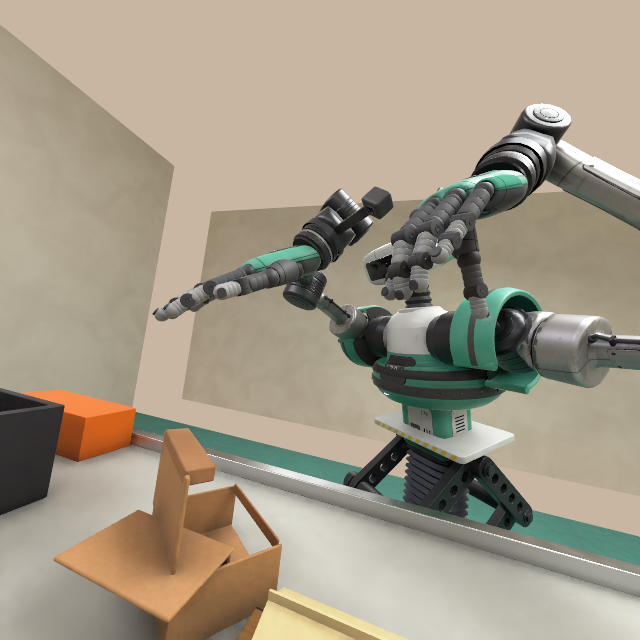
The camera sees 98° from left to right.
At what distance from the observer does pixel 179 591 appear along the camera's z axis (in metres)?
0.21

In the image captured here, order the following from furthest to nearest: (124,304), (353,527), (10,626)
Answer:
(124,304) → (353,527) → (10,626)

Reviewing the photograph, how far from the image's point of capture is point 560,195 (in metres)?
3.07

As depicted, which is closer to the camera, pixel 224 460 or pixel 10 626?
pixel 10 626

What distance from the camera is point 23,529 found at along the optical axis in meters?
0.33

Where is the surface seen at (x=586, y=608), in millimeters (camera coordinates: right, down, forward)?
(299, 324, 310)

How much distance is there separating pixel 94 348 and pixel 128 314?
0.47 m

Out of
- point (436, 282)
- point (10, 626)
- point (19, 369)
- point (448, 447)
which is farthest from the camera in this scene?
point (436, 282)

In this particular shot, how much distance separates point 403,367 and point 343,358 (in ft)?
9.78

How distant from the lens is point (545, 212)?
3.10 metres

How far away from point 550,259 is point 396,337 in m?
3.38

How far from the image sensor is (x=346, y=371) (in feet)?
11.65

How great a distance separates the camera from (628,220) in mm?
277

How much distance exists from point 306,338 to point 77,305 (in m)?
2.42

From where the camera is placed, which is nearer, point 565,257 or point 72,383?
point 72,383

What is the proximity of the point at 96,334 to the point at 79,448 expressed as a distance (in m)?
2.84

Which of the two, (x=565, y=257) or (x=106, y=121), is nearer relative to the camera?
(x=106, y=121)

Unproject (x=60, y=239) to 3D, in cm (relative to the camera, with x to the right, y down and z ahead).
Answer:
(-224.6, -69.7, 239.2)

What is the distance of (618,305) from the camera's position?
2796 millimetres

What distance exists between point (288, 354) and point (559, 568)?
3.55m

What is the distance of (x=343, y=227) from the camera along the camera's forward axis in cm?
34.8

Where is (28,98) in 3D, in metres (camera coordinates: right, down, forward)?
(-2.250, -1.710, 2.133)

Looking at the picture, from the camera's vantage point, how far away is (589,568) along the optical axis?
351mm
